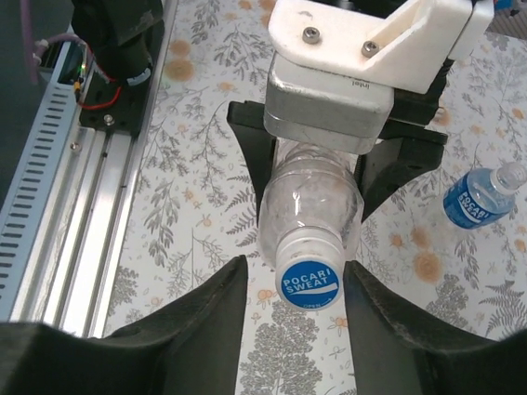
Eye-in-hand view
If the cap @ (309, 282) is towed to the left on screen, is it being pulled toward the blue-labelled bottle @ (479, 200)? Return JSON.
=> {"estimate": "no"}
If depth keying removed only the more distant of the cap @ (309, 282) and the blue-labelled bottle @ (479, 200), would the blue-labelled bottle @ (479, 200) disappear from the picture? Return JSON.
=> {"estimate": "yes"}
For a person facing the camera, which one is on their right, the cap @ (309, 282) or the blue-labelled bottle @ (479, 200)? Return JSON.
=> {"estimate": "the cap"}
First claim: the blue-labelled bottle @ (479, 200) is closer to the camera than the cap @ (309, 282). Second claim: the cap @ (309, 282) is closer to the camera than the blue-labelled bottle @ (479, 200). Which should be rejected, the first claim or the second claim? Return JSON.
=> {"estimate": "the first claim"}
